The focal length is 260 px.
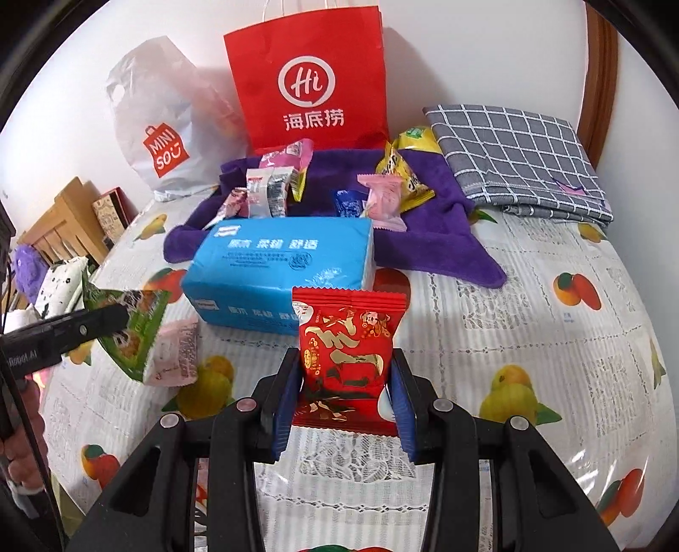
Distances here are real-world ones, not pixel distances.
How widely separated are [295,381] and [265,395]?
1.9 centimetres

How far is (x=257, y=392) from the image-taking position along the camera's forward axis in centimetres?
8.5

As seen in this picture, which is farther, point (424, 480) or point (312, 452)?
point (312, 452)

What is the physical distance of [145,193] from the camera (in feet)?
1.86

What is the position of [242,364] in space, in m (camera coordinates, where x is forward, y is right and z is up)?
(0.201, -0.085, -0.062)

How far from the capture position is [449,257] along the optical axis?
0.23 meters

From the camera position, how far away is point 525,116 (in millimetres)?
319

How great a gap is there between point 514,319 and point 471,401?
0.09 meters

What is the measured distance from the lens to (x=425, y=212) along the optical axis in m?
0.30

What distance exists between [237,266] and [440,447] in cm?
17.9

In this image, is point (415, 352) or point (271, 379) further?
point (415, 352)

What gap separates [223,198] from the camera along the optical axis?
32.6 centimetres

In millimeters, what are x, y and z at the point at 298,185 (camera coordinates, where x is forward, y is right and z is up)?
(286, -53, 121)

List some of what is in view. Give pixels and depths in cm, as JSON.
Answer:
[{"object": "red snack pack", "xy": [348, 347], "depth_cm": 10.8}]

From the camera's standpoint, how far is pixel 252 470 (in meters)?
0.06

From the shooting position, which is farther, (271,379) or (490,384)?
(490,384)

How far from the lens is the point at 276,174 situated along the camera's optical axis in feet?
0.90

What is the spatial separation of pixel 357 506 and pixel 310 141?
388 mm
